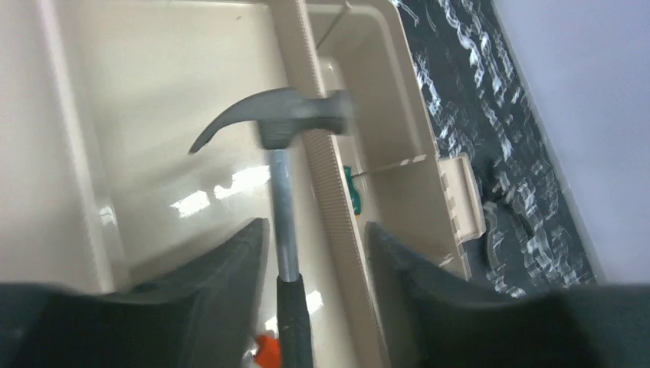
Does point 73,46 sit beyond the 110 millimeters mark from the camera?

Yep

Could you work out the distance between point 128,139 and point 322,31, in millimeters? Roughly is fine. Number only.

228

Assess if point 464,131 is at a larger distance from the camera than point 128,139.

Yep

